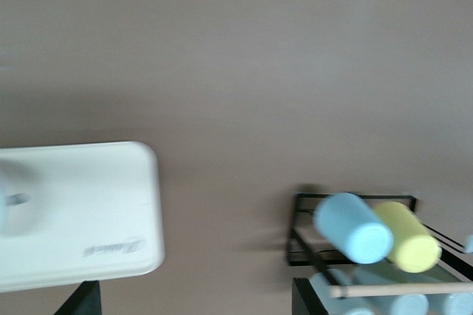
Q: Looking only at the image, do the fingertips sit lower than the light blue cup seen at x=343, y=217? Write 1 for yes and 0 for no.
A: 1.
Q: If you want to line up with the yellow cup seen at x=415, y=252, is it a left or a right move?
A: Right.
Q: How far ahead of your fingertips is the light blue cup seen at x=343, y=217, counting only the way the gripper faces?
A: About 0.264 m.
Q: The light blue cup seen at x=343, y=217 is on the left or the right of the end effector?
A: Right.
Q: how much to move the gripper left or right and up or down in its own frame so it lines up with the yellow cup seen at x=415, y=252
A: Right: 0.264 m; down: 0.076 m.
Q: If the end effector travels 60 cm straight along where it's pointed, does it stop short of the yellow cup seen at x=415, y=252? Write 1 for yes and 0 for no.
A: 0
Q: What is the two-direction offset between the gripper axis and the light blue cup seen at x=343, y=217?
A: Right: 0.176 m; down: 0.035 m.
